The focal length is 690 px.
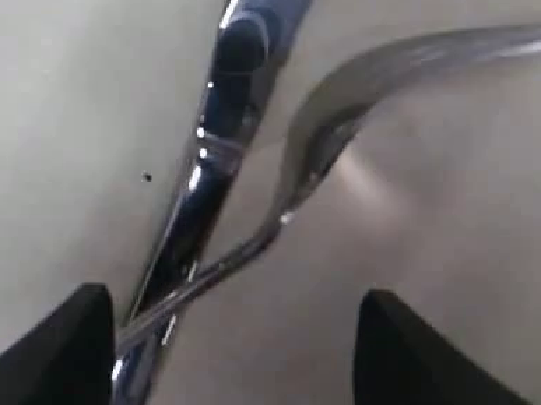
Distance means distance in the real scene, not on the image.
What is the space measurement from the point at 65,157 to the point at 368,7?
0.225 feet

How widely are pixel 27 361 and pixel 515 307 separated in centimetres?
10.8

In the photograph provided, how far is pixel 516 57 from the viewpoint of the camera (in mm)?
144

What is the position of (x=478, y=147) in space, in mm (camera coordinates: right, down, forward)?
(43, -12, 147)

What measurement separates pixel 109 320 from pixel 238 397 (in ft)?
0.16

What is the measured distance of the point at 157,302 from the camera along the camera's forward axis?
0.15m

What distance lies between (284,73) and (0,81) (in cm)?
5.7

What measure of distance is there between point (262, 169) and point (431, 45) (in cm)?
4.3

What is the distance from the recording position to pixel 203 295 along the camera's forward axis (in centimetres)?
14.7

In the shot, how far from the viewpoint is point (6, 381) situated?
81 millimetres

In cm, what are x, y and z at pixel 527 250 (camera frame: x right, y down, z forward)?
(5.4, 1.0, 15.3)

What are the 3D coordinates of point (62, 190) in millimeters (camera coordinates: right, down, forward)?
(-43, -2, 140)

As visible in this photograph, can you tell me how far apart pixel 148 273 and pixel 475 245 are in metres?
0.07

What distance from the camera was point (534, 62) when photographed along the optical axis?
0.14 metres

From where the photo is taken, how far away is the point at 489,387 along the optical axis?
3.51 inches

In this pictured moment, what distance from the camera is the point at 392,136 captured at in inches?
5.70

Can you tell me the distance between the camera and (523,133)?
14.8cm

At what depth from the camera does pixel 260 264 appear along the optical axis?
0.15 meters
